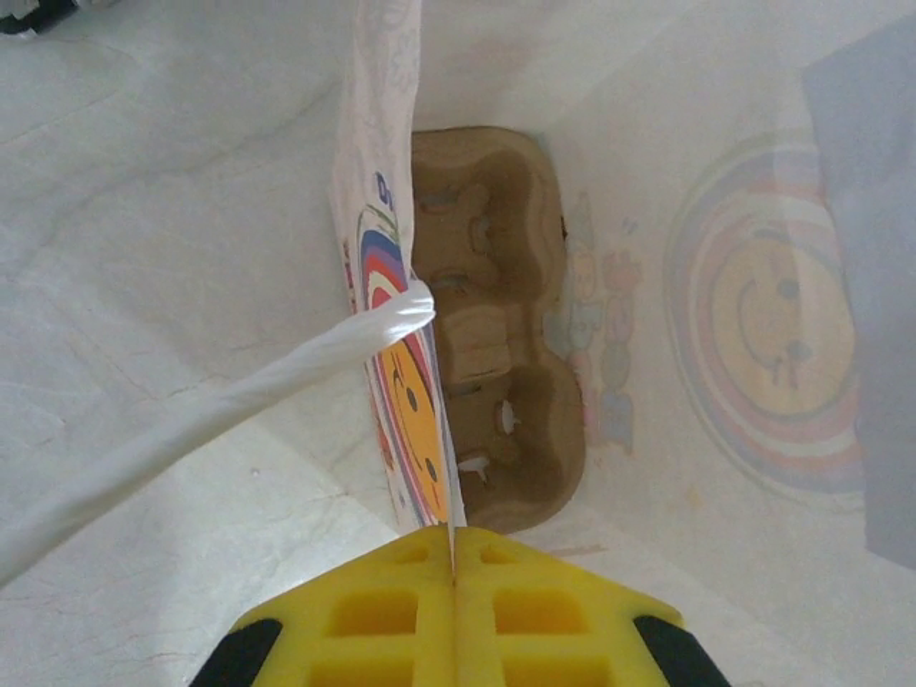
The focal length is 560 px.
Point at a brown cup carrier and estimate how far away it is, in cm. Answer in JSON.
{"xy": [488, 242], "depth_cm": 30.3}
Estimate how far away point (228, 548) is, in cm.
32.0
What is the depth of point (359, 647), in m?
0.060
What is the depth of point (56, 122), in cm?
30.1
